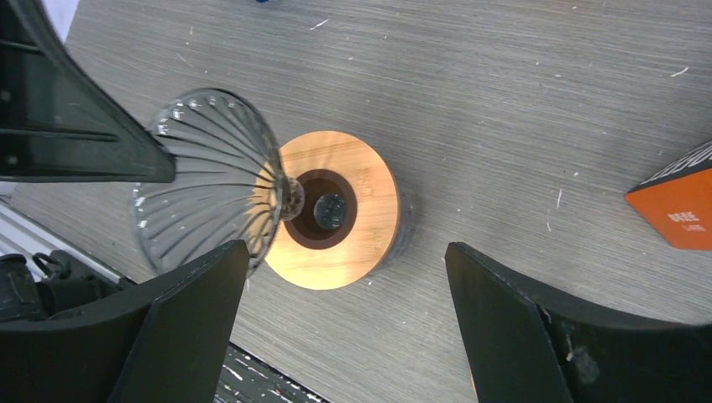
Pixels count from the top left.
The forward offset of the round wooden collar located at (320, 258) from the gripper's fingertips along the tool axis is 6.1 centimetres.
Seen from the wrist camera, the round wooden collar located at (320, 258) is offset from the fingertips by 2.0 centimetres to the left.
